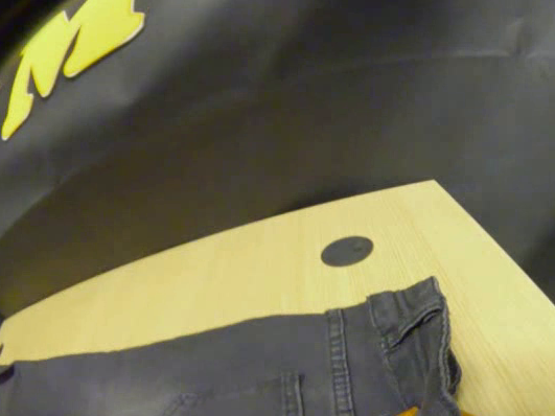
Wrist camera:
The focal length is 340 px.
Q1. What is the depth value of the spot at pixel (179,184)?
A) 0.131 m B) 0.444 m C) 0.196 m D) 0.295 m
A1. B

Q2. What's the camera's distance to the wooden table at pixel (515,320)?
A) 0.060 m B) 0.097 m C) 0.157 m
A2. C

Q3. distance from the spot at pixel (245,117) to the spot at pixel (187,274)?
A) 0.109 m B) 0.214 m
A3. B

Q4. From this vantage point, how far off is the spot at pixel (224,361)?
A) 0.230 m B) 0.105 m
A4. A

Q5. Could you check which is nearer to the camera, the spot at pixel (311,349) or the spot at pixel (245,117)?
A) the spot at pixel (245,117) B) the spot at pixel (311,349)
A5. B

